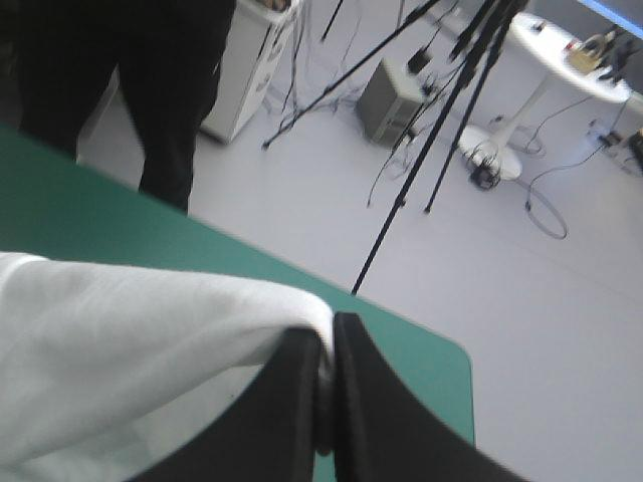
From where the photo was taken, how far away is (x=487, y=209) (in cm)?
265.2

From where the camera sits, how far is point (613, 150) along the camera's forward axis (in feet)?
12.845

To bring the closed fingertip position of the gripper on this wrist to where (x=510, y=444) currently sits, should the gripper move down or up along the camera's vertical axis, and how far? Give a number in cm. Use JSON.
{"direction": "down", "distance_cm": 71.3}

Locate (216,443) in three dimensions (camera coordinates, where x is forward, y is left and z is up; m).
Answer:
(0.068, 0.014, -0.031)

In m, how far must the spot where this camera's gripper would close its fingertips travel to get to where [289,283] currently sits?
0.658

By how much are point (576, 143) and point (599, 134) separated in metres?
0.332

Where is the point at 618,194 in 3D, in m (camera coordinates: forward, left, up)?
(3.505, -2.083, 0.164)

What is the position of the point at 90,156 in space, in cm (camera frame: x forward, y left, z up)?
(180.4, 82.8, 22.2)

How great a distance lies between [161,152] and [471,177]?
6.610ft

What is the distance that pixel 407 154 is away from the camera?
273.8 centimetres

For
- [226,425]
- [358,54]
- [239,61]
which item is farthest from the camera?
[358,54]

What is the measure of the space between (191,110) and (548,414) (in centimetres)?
160.9

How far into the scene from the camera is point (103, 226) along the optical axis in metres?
0.705

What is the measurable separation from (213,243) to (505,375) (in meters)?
1.481

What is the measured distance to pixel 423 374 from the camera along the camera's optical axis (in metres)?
0.759

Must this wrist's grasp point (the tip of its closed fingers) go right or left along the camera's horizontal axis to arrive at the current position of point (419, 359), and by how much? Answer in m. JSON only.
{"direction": "right", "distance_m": 0.152}

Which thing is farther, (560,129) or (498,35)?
(560,129)

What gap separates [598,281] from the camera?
2.581m

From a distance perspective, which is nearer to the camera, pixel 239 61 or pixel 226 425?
pixel 226 425

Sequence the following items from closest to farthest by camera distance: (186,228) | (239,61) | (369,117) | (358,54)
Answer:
(186,228), (239,61), (369,117), (358,54)

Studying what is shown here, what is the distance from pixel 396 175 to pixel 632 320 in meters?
1.362

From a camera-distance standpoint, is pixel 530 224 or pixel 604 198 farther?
pixel 604 198

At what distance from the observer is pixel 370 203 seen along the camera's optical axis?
7.483 ft

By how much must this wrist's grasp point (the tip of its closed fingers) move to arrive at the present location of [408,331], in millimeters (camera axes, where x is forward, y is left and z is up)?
(684, -141, -153)

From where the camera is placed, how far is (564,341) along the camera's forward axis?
2127mm

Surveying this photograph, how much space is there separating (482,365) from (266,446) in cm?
194.4

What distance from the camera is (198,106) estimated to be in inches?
44.96
